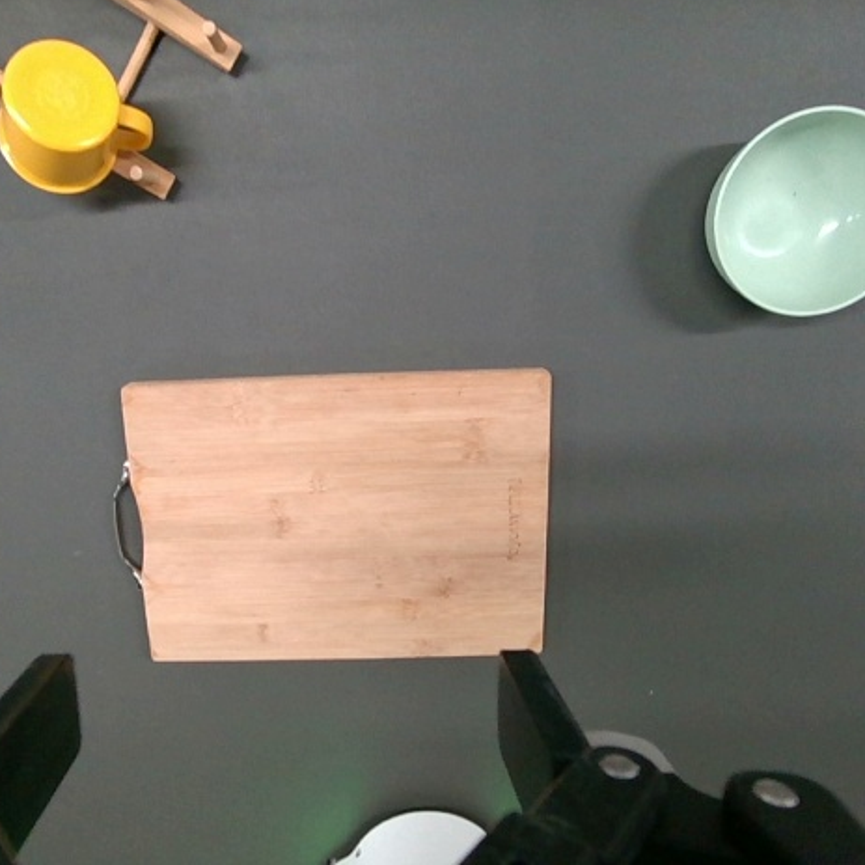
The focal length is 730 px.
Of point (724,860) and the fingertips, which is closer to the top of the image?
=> The fingertips are nearer the top of the image than point (724,860).
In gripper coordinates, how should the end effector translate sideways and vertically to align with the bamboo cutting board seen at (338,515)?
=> You'd move 0.5in right and 1.8in down.
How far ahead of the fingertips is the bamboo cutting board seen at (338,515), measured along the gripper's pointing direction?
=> 16.2in or so.
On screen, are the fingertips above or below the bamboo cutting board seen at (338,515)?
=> In the shot, the fingertips are below the bamboo cutting board seen at (338,515).
